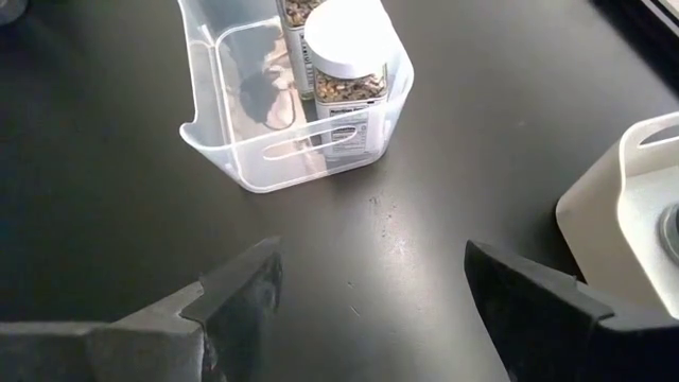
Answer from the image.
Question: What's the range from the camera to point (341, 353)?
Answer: The depth of point (341, 353) is 218 millimeters.

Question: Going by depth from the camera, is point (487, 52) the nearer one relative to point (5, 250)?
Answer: no

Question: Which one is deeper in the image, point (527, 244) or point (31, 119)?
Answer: Measured from the camera, the farther of point (31, 119) and point (527, 244) is point (31, 119).

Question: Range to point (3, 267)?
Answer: The distance from the camera to point (3, 267) comes out to 245 millimeters.

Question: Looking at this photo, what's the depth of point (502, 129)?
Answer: By my estimate, point (502, 129) is 279 millimeters from the camera.

